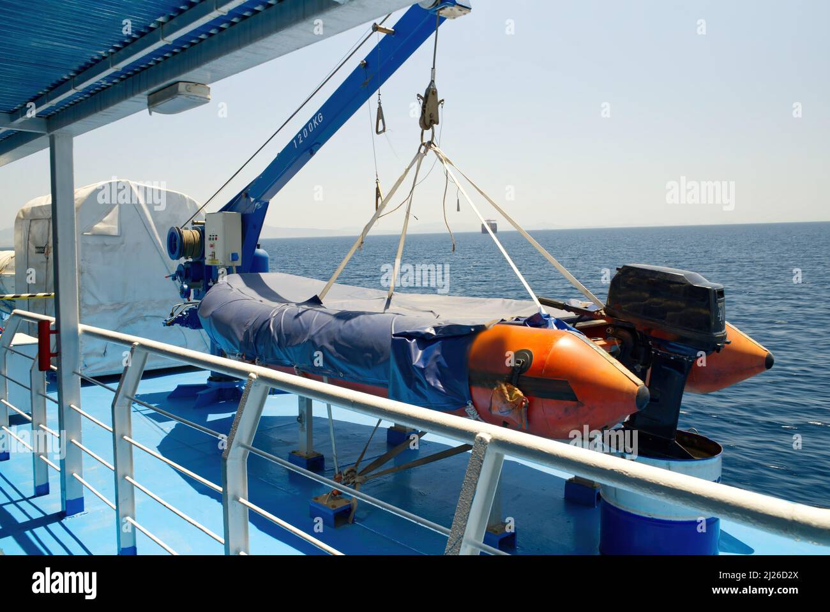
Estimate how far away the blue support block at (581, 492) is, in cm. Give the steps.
Endpoints: (563, 492), (599, 492)
Physical size ≈ 26.9 cm
Apparent size = 599 − 563 = 36 px
Focal length ≈ 660 px
Distance = focal length × physical size ÷ apparent size = 660 × 26.9 ÷ 36 = 493.2 cm
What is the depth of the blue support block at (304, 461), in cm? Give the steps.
Endpoints: (287, 459), (325, 463)
Physical size ≈ 31.4 cm
Apparent size = √((325 − 287)² + (463 − 459)²) = 38 px
Distance = focal length × physical size ÷ apparent size = 660 × 31.4 ÷ 38 = 545.4 cm
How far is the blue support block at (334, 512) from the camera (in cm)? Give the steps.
Endpoints: (309, 509), (353, 509)
Physical size ≈ 30.3 cm
Apparent size = 353 − 309 = 44 px
Distance = focal length × physical size ÷ apparent size = 660 × 30.3 ÷ 44 = 454.5 cm
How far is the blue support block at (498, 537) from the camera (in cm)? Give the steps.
Endpoints: (507, 519), (507, 552)
Physical size ≈ 21.4 cm
Apparent size = 552 − 519 = 33 px
Distance = focal length × physical size ÷ apparent size = 660 × 21.4 ÷ 33 = 428.0 cm
